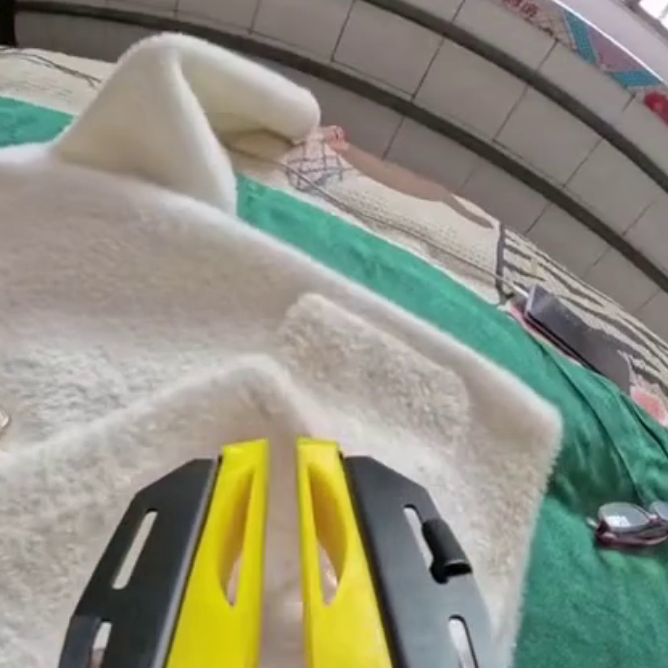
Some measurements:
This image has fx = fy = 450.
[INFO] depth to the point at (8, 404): 23 cm
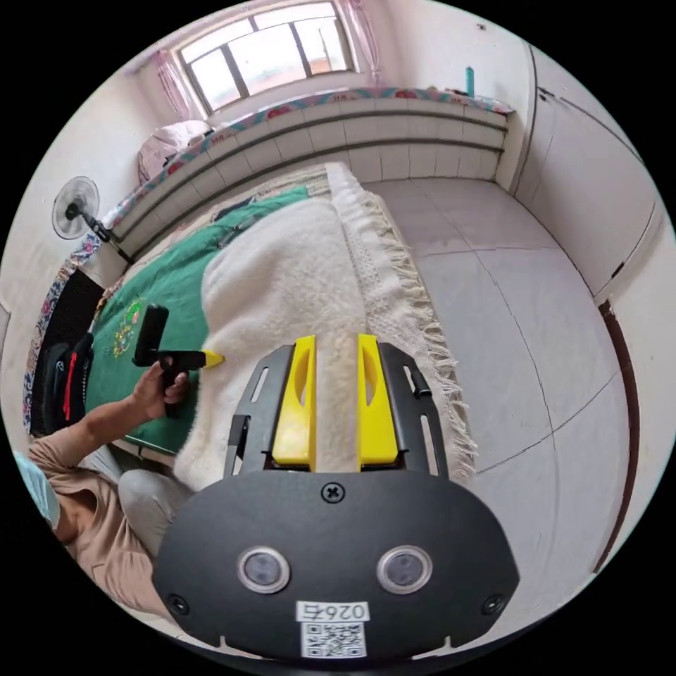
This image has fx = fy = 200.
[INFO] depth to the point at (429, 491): 4 cm
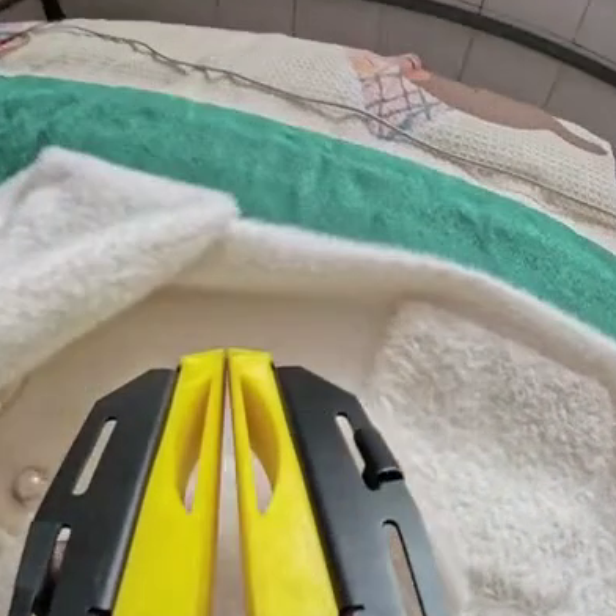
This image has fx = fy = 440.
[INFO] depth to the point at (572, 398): 24 cm
